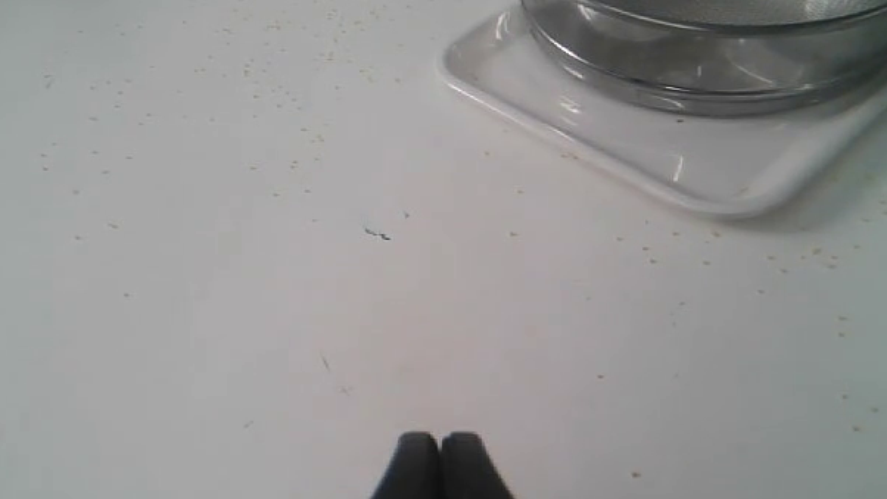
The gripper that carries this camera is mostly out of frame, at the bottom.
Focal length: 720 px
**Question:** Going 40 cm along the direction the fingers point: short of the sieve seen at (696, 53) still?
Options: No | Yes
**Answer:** No

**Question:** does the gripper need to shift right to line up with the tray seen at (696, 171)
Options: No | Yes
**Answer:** Yes

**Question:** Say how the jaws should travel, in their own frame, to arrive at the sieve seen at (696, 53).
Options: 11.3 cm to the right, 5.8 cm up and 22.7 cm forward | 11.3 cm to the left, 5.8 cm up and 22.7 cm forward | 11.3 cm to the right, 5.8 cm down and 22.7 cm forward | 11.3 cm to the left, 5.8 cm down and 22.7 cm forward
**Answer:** 11.3 cm to the right, 5.8 cm up and 22.7 cm forward

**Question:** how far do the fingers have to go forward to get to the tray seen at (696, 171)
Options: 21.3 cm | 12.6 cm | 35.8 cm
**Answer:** 21.3 cm

